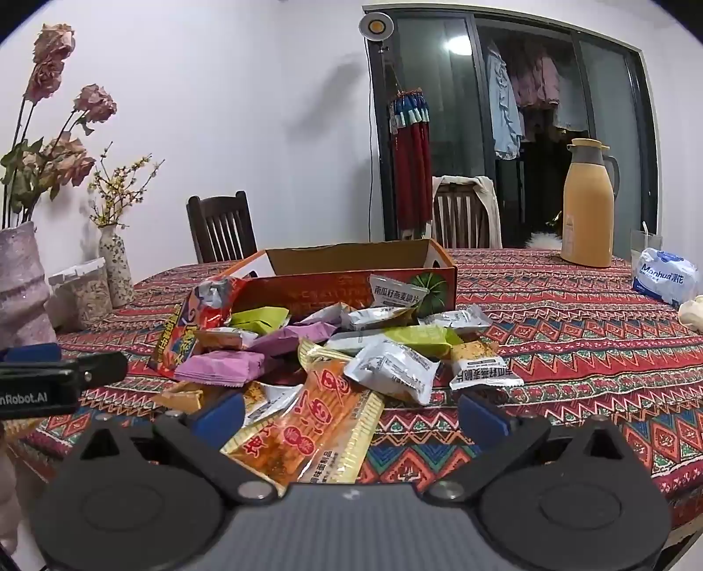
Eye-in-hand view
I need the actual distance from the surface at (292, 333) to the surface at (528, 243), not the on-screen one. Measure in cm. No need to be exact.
Around 381 cm, point to point.
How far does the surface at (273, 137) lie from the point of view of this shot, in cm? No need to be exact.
About 170 cm.
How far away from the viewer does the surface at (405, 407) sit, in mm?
It's roughly 257 mm from the lens.
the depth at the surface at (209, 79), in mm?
Somewhere near 1007 mm.
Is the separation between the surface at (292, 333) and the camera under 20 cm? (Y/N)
N
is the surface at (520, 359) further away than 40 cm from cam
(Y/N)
N
